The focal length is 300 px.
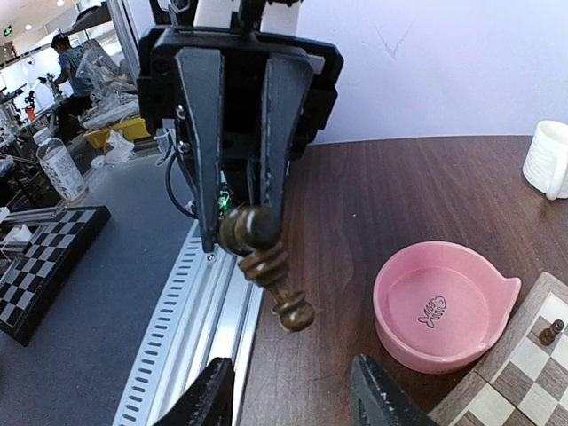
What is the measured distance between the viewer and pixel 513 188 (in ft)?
1.19

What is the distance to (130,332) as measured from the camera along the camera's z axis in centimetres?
29.8

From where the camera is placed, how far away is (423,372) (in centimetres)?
21.4

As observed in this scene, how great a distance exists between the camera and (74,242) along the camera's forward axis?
0.41 metres

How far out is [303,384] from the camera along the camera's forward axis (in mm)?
234

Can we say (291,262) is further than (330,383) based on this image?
Yes

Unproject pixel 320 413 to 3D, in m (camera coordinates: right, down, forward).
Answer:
(0.027, 0.168, 0.210)

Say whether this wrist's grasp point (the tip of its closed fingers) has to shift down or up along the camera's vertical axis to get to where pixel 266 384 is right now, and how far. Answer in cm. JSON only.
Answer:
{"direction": "down", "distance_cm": 10.1}

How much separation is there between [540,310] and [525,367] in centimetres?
6.3

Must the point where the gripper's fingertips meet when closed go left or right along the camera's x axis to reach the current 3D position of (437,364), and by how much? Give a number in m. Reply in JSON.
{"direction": "right", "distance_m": 0.113}

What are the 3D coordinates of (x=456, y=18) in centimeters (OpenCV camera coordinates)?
(30.3, -34.6, 40.6)

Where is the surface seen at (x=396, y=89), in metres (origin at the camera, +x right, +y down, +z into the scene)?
(0.204, -0.229, 0.513)

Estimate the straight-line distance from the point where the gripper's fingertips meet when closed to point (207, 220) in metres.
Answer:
0.06

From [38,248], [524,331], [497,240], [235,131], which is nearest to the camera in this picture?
[235,131]

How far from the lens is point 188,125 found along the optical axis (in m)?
0.10

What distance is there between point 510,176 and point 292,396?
0.44m

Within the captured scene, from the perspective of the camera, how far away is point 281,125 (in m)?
0.11

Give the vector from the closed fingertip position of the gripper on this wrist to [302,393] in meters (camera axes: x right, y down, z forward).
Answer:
(0.010, 0.103, 0.135)

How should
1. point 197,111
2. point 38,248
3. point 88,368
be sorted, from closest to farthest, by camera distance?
1. point 197,111
2. point 88,368
3. point 38,248

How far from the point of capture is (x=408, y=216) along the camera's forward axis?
0.36 meters

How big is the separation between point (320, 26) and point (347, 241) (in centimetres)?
37.7

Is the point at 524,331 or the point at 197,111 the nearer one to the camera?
the point at 197,111

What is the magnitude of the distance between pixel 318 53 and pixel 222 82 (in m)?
0.06

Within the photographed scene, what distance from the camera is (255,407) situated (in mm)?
223

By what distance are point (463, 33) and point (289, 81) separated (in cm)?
52.2

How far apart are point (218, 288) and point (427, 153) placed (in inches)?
15.46
